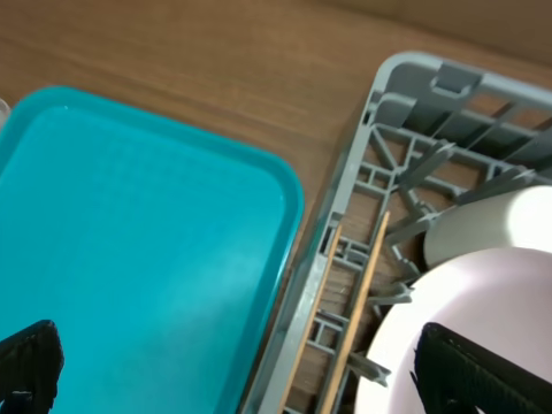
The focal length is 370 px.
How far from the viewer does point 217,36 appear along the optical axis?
395 millimetres

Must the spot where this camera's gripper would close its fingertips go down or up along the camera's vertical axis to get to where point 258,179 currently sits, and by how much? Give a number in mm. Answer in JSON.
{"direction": "up", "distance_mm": 60}

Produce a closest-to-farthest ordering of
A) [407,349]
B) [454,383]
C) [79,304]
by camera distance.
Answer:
[454,383] < [407,349] < [79,304]

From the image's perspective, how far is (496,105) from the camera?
31.0 centimetres

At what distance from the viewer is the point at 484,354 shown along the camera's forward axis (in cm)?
7.9

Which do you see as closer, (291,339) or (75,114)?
(291,339)

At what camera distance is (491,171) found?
34.2 cm

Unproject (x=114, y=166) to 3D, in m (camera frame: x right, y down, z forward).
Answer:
(-0.157, -0.040, 0.348)

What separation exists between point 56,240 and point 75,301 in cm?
6.0

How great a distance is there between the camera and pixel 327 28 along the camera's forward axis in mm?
402

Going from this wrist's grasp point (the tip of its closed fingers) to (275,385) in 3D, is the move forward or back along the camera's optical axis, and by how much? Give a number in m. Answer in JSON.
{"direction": "forward", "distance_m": 0.116}

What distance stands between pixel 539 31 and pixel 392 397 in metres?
0.347

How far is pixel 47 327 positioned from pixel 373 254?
0.255 metres

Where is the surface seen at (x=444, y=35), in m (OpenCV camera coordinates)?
(0.172, -0.177, 0.401)

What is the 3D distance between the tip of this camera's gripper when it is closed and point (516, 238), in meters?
0.197

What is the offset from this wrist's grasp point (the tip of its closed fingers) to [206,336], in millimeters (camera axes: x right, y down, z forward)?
(-49, 75, 216)

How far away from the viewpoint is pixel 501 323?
254mm

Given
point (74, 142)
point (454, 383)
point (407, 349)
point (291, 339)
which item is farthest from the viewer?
point (74, 142)

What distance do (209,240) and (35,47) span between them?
0.974 ft

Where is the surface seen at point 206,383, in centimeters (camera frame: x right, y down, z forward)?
(-5.7, 14.4, 30.0)

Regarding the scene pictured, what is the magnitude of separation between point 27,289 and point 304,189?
267 mm

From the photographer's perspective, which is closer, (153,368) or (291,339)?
(291,339)

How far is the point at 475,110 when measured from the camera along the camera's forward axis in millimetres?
310

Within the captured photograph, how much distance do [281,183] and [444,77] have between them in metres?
0.153

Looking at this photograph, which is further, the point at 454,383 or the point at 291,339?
the point at 291,339

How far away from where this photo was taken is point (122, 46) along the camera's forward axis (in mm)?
387

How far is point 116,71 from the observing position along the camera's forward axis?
37.9cm
